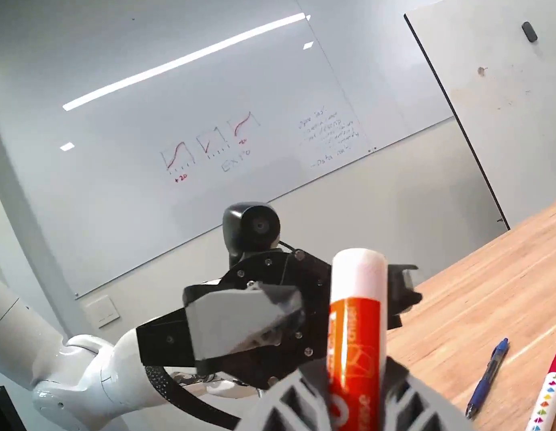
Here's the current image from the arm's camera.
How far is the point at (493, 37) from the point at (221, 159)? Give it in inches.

65.7 in

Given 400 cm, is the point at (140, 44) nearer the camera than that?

Yes

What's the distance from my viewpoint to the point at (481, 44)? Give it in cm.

205.5 cm

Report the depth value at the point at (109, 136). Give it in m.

2.046 m

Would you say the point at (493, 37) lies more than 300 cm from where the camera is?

No

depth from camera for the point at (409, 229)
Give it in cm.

215.2 cm

